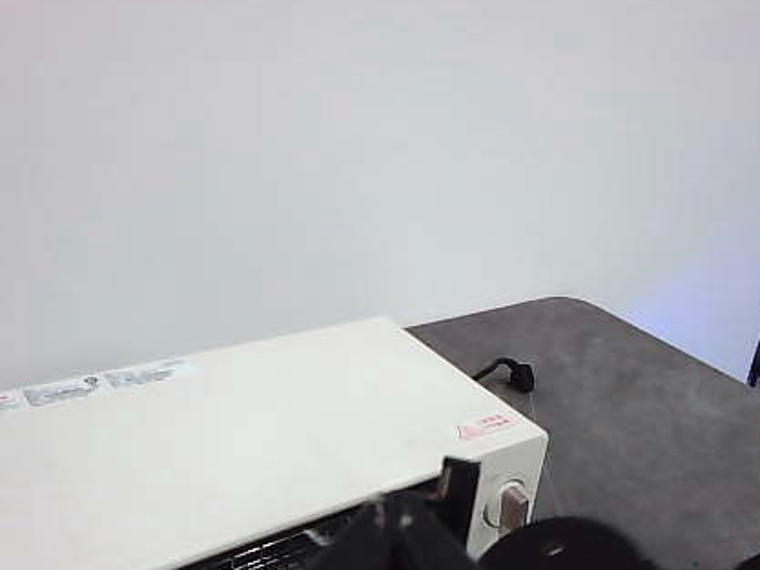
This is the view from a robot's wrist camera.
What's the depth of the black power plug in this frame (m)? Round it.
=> about 1.01 metres
